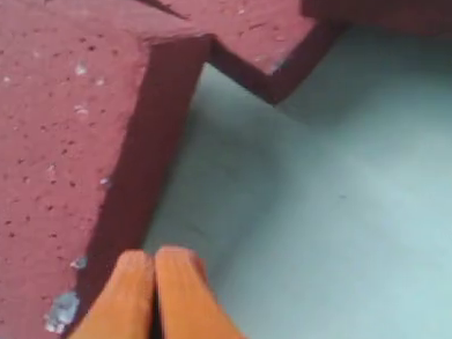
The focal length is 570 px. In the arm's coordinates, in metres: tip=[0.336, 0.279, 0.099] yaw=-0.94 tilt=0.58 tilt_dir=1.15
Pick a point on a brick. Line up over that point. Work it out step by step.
Brick: at (8, 98)
Where the gripper would land: (241, 260)
Gap right in the picture ≈ -0.059 m
Gap up in the picture ≈ 0.052 m
Picture right, in the arm's axes = (cos(yaw), sin(yaw)) = (cos(-0.94), sin(-0.94)) = (0.590, -0.808)
Picture up, in the arm's axes = (-sin(yaw), cos(yaw)) = (0.808, 0.590)
Move = gap right × picture right + gap up × picture up = -0.059 × (0.590, -0.808) + 0.052 × (0.808, 0.590) = (0.007, 0.078) m
New position = tip + move = (0.336, 0.279) + (0.007, 0.078) = (0.343, 0.357) m
Length of the move = √(0.007² + 0.078²) = 0.078 m
Lined up already (within 0.02 m)? 0.078 ≥ 0.02, so no
